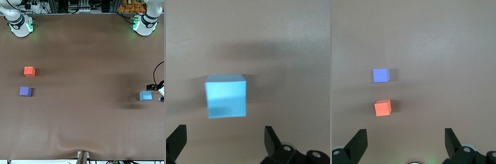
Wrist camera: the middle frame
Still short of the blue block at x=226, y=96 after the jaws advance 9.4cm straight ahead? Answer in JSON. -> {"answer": false}
